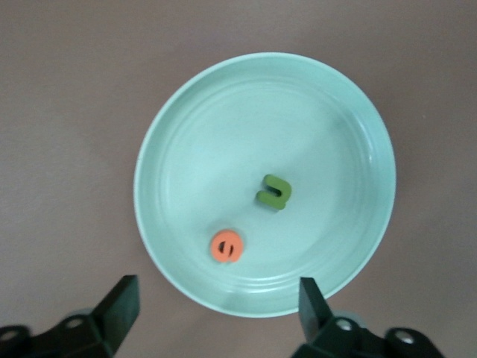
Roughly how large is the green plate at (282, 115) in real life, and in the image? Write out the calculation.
Actual size ≈ 20.0 cm
Edge pixels: (264, 53), (264, 316)
Apparent size = 316 − 53 = 263 px
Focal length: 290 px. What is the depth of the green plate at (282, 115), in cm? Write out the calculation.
Depth = focal length × actual size / apparent size = 290 × 20.0 / 263 = 22.1 cm
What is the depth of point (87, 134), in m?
0.209
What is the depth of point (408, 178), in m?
0.257
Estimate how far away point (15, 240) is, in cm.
21.2
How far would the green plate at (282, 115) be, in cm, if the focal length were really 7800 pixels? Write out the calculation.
Depth = focal length × actual size / apparent size = 7800 × 20.0 / 263 = 593.2 cm
